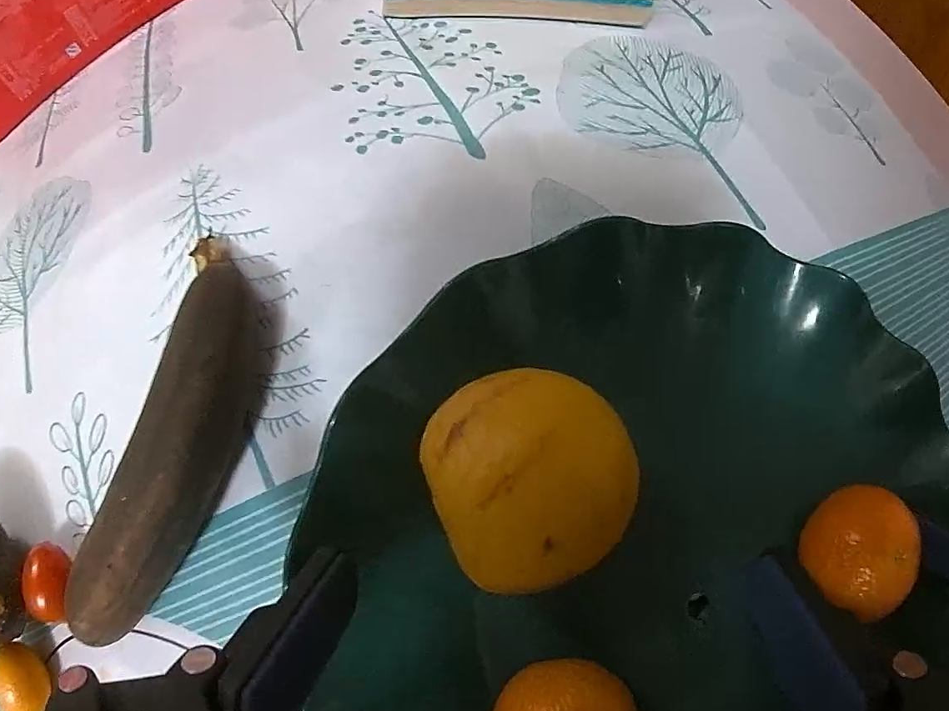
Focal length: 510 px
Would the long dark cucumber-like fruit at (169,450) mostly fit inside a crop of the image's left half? Yes.
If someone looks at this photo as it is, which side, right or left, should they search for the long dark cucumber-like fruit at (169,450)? Left.
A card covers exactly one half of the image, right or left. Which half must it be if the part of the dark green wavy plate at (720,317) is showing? Left.
